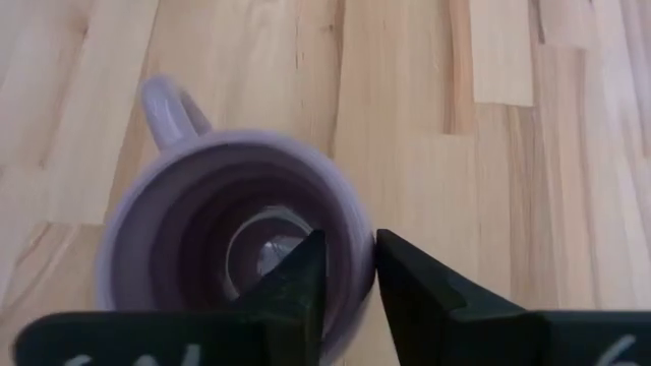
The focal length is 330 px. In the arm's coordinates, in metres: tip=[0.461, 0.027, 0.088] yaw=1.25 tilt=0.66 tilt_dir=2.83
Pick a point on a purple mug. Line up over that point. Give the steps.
Purple mug: pixel (238, 189)
Spot straight below the gripper: (354, 242)
Gap right in the image ≈ -0.044 m
Gap up in the image ≈ 0.021 m
Image right, in the arm's axes = (cos(yaw), sin(yaw)) = (cos(1.25), sin(1.25)) = (0.315, 0.949)
Image up, in the arm's axes = (-sin(yaw), cos(yaw)) = (-0.949, 0.315)
Move = gap right × image right + gap up × image up = -0.044 × (0.315, 0.949) + 0.021 × (-0.949, 0.315) = (-0.034, -0.035) m
New position = tip + move = (0.461, 0.027) + (-0.034, -0.035) = (0.427, -0.008) m
Length of the move = √((-0.034)² + (-0.035)²) = 0.049 m
Lined up already (within 0.02 m)? 0.049 ≥ 0.02, so no
